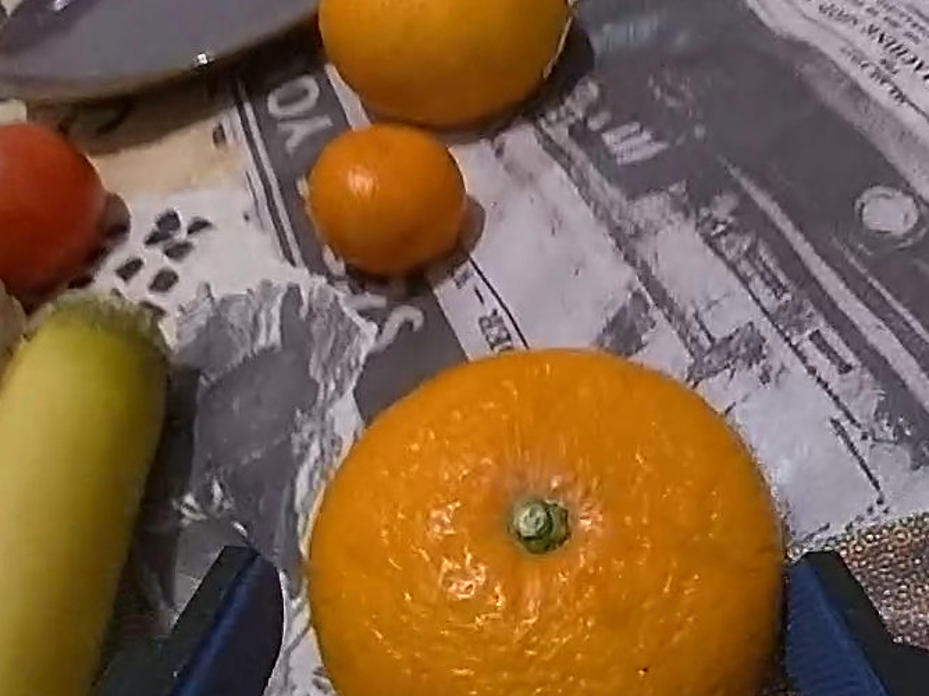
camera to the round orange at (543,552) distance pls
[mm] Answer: 101 mm
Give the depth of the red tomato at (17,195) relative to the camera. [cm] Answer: 19 cm
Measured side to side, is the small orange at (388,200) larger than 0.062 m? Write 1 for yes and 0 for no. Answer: 0
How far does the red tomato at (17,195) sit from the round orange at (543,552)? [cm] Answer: 18 cm
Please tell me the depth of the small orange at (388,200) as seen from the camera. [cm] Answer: 18 cm
